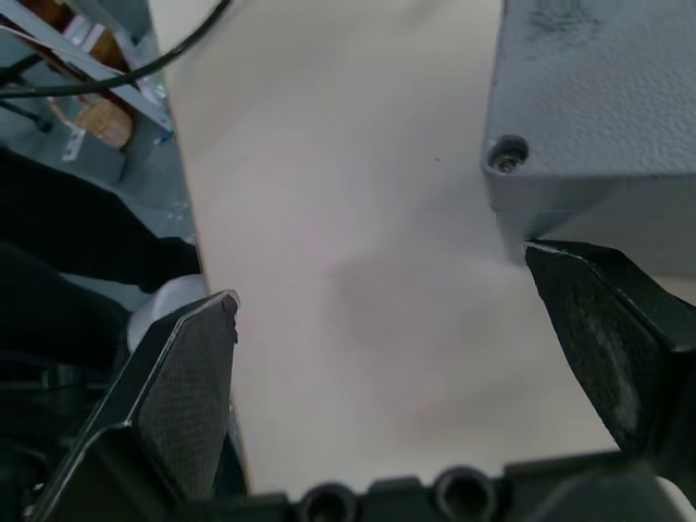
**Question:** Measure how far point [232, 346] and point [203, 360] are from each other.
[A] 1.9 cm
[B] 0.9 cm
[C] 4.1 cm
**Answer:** A

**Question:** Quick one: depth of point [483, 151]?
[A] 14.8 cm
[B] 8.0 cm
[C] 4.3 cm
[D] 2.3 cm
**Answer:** B

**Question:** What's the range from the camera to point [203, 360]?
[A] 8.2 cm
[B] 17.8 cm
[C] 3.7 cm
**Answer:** A

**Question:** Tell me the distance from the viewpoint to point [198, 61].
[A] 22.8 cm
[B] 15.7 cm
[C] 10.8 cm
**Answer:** A

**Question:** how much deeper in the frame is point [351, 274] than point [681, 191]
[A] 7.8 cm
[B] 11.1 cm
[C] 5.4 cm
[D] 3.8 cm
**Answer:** A

